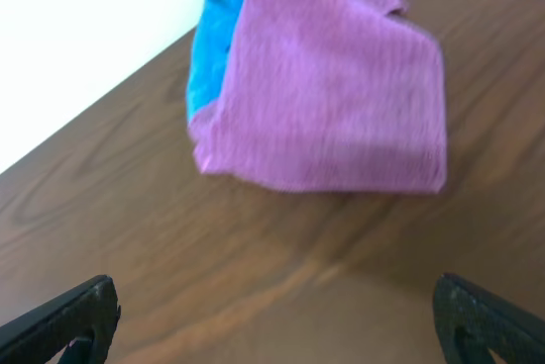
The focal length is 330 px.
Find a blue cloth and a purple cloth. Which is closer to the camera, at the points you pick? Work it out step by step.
Blue cloth: at (211, 61), depth ≈ 30.6 cm
Purple cloth: at (329, 105), depth ≈ 24.4 cm
Depths: 24.4 < 30.6
Closer: purple cloth
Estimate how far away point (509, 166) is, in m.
0.193
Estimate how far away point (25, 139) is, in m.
0.444
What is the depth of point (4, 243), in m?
0.377
